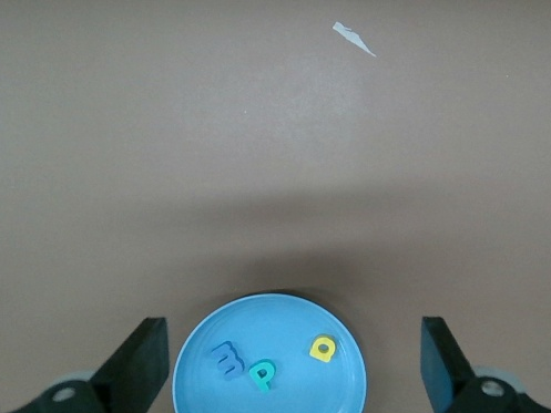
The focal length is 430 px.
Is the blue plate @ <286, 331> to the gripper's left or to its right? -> left
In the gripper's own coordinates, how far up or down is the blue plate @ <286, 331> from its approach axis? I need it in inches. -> down: 5.6 inches
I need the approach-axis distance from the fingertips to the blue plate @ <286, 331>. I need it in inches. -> approximately 11.1 inches
